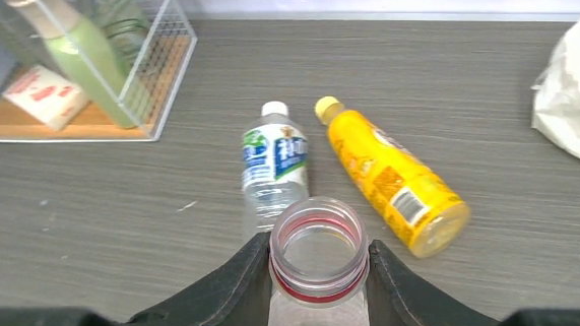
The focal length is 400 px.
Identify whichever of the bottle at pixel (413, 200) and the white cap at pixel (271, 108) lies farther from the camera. The white cap.
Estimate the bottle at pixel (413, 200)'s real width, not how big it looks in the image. ~6.0 centimeters.
